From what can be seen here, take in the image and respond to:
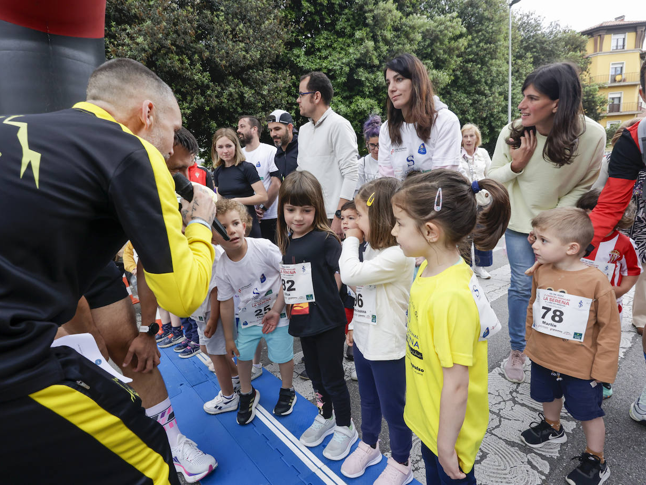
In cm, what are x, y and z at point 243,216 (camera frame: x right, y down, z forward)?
(-56, -18, 246)

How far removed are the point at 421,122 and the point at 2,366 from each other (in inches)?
96.2

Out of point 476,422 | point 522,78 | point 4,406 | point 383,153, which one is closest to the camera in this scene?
point 4,406

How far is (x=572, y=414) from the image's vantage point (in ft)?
5.90

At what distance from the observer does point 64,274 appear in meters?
1.08

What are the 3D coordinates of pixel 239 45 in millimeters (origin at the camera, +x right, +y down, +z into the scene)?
(-2101, -4950, 8900)

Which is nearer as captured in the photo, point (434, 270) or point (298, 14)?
point (434, 270)

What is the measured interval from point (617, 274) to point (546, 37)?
85.1 ft

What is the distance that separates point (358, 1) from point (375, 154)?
9.20 meters

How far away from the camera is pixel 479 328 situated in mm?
1317

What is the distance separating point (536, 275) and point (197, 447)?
235 centimetres

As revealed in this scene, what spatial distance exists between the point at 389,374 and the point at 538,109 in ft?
6.19

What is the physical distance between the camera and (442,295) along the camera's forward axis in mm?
1273

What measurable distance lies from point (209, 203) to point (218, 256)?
1.02m

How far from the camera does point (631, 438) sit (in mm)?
2034

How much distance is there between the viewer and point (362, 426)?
1986 mm

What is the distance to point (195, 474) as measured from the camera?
205 centimetres

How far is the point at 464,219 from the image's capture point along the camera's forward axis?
4.60 ft

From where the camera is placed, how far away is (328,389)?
2107 millimetres

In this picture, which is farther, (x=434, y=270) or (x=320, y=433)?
(x=320, y=433)

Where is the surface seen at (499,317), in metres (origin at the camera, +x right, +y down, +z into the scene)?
(1.86, 0.79, 3.68)

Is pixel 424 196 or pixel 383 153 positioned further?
pixel 383 153

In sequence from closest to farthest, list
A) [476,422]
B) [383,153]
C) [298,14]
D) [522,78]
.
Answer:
1. [476,422]
2. [383,153]
3. [298,14]
4. [522,78]
